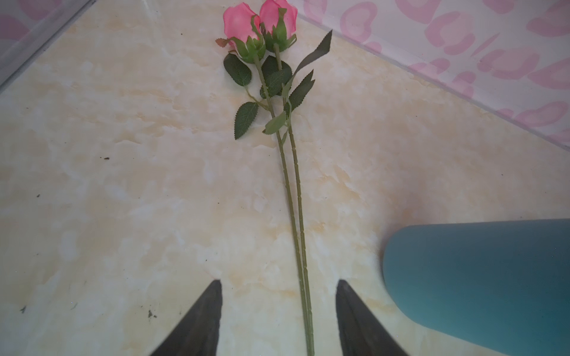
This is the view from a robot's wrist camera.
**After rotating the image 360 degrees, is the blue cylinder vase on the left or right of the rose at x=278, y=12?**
right

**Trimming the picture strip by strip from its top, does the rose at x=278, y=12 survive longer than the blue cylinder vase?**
no

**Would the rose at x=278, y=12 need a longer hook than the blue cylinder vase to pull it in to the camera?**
yes

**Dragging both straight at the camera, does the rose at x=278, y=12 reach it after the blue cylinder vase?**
yes

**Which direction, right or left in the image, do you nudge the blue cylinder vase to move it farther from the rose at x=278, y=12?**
right

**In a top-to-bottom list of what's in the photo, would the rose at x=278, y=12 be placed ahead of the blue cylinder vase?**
yes

